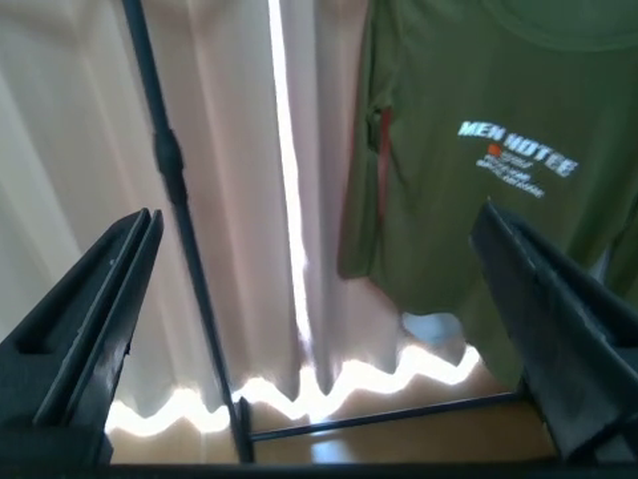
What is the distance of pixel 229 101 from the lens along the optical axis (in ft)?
2.261

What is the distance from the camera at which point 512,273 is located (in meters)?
0.142

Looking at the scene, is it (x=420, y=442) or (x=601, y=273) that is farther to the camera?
(x=420, y=442)

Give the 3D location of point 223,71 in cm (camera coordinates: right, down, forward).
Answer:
(-14.9, -26.1, 66.0)

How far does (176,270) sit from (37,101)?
381mm

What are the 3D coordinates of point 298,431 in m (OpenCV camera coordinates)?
(-0.056, 0.485, 1.095)

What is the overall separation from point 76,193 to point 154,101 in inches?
12.78

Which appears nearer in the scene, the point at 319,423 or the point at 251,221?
the point at 251,221

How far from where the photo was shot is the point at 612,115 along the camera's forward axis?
469 millimetres

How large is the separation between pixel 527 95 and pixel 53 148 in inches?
26.05

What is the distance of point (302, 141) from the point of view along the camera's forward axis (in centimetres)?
70.2

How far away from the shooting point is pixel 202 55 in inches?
25.79

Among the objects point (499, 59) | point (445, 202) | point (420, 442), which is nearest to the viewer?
point (499, 59)

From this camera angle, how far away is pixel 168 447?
3.550 feet

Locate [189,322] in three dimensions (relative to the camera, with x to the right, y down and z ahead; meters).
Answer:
(-0.291, 0.184, 0.946)

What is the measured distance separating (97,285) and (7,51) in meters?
0.614

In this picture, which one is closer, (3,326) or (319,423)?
(3,326)

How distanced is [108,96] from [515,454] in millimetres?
1136

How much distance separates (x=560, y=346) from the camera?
118 mm

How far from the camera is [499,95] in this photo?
54.1cm

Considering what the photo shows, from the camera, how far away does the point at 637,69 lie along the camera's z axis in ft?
1.440

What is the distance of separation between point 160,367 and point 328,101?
0.762 meters

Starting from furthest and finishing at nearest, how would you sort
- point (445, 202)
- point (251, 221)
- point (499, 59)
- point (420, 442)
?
point (420, 442) > point (251, 221) > point (445, 202) > point (499, 59)
